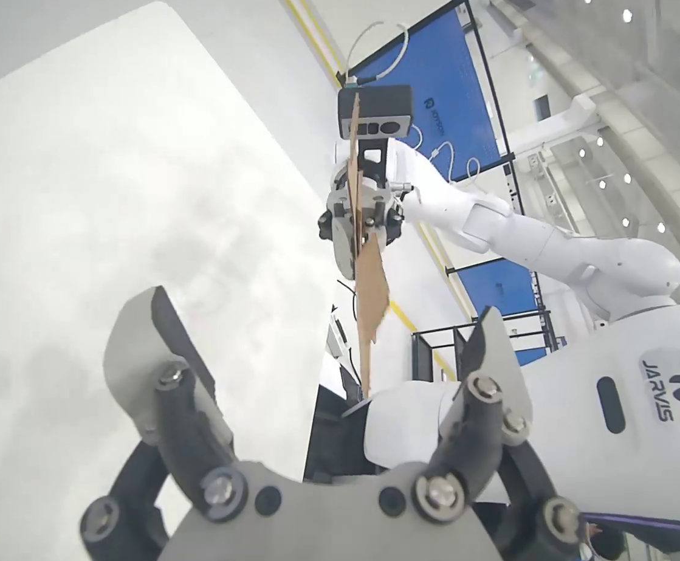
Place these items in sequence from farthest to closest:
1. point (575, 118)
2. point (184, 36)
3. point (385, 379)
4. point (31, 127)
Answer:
1. point (575, 118)
2. point (385, 379)
3. point (184, 36)
4. point (31, 127)

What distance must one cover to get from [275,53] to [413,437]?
2398 millimetres

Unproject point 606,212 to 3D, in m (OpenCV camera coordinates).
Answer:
(4.071, -1.047, 4.338)

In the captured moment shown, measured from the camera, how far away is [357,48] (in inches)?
99.17

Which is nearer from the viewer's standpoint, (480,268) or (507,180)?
(507,180)

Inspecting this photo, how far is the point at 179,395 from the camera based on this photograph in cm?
7.2

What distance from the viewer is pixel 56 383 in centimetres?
24.9

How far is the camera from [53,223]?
27.7 centimetres

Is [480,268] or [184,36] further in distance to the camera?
[480,268]

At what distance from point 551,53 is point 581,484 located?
20.381 feet

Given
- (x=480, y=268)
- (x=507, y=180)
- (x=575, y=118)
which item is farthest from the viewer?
(x=575, y=118)

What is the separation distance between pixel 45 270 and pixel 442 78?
3.074 meters

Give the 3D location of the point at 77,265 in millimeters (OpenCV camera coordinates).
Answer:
(-275, -17, 288)

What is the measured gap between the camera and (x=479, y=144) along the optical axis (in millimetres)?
2877

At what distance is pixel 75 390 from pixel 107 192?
8.75 inches

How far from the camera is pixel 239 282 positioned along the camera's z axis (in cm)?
47.1

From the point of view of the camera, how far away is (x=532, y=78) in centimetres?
434.1

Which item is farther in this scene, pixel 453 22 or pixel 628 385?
pixel 453 22

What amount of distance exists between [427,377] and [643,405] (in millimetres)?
2330

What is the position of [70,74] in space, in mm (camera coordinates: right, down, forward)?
(-316, -243, 315)

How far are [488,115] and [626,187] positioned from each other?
10.189 feet

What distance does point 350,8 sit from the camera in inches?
90.30

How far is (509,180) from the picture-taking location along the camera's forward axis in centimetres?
326.0
